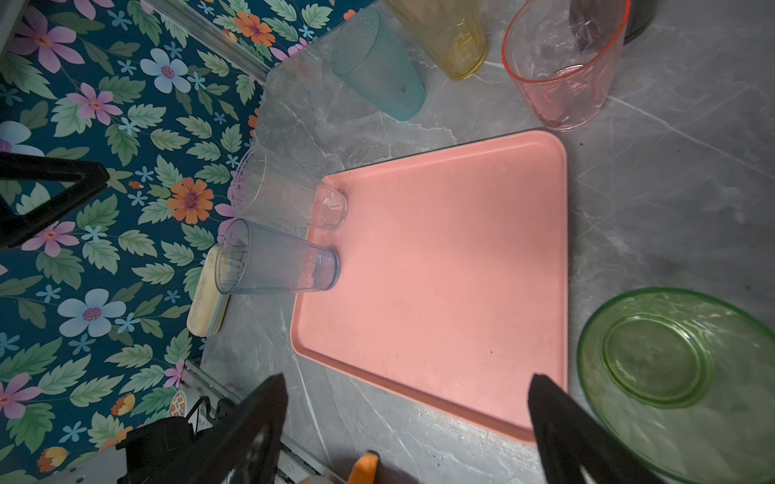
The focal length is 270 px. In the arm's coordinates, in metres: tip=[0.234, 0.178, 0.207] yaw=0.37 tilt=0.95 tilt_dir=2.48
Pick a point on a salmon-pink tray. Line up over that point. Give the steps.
Salmon-pink tray: at (440, 320)
Where the gripper would land: (529, 354)
Gap right in the picture ≈ -0.087 m
Gap up in the picture ≈ 0.030 m
Picture right, in the arm's axes = (cos(yaw), sin(yaw)) = (cos(0.37), sin(0.37)) = (0.932, 0.362)
Picture up, in the arm's axes = (-sin(yaw), cos(yaw)) = (-0.362, 0.932)
Move = gap right × picture right + gap up × picture up = -0.087 × (0.932, 0.362) + 0.030 × (-0.362, 0.932) = (-0.092, -0.004) m
New position = tip + move = (0.234, 0.178) + (-0.092, -0.004) = (0.142, 0.174) m
Length of the move = √((-0.092)² + (-0.004)²) = 0.092 m
Lined up to begin with (within 0.02 m)? 0.092 ≥ 0.02, so no
